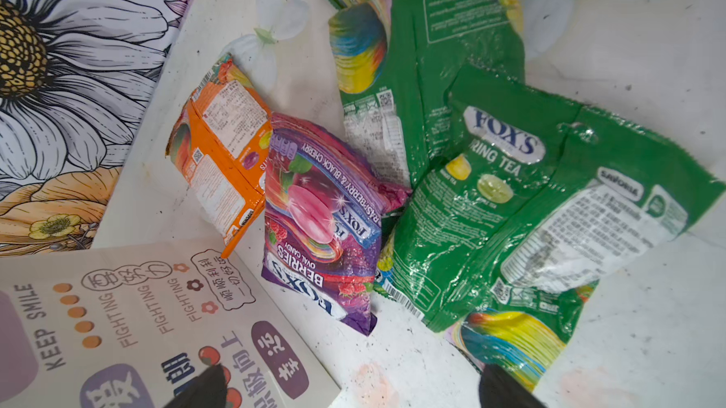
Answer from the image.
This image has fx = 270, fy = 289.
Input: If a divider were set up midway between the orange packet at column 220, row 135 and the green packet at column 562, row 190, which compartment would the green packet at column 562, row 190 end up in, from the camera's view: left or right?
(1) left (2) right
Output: 2
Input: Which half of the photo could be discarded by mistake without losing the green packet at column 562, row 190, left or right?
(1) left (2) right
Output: 1
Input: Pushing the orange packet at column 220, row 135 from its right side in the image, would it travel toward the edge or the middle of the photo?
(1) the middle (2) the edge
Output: 2
